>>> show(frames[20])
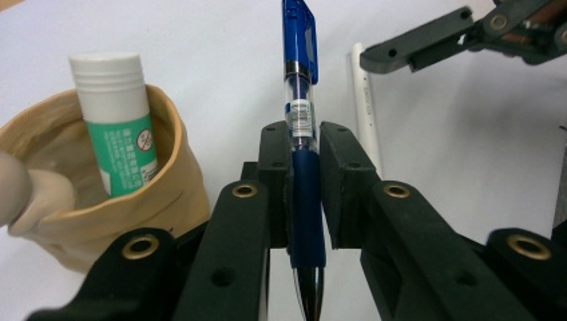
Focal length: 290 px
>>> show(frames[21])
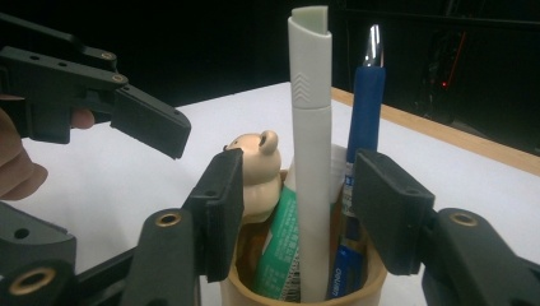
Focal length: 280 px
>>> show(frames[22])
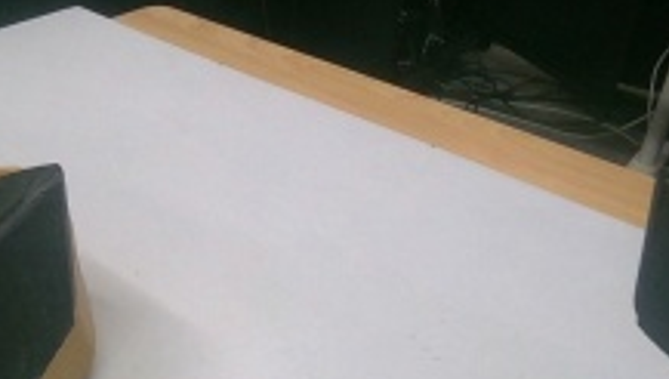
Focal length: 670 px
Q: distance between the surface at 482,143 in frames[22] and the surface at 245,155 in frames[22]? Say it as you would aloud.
Eighteen centimetres

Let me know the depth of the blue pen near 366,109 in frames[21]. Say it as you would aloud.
Eleven centimetres

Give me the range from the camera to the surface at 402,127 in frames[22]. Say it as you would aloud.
Fifty-two centimetres

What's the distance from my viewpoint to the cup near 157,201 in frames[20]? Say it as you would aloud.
Twelve centimetres

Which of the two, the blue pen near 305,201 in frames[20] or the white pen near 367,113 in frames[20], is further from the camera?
The white pen

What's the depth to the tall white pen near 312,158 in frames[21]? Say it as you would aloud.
Nine centimetres

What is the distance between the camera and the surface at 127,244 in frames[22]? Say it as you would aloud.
Thirty-five centimetres

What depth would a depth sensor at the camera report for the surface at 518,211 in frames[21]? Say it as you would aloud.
Twenty-three centimetres

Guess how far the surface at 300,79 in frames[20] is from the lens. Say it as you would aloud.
Eleven centimetres

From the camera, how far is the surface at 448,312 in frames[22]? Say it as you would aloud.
Thirty-three centimetres

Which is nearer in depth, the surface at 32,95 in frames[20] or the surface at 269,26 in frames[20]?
The surface at 32,95 in frames[20]

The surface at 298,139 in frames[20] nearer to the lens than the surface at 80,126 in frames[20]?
Yep

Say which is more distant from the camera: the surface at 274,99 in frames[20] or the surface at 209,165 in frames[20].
The surface at 274,99 in frames[20]

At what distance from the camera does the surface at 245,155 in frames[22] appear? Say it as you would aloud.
Forty-three centimetres

